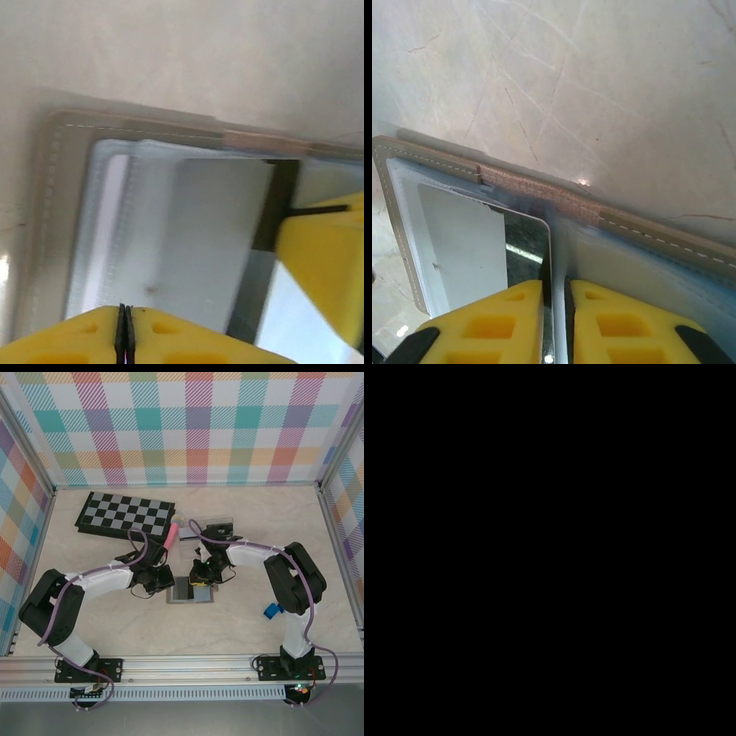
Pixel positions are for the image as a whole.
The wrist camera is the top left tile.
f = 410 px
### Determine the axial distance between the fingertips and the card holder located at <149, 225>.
3.5 cm

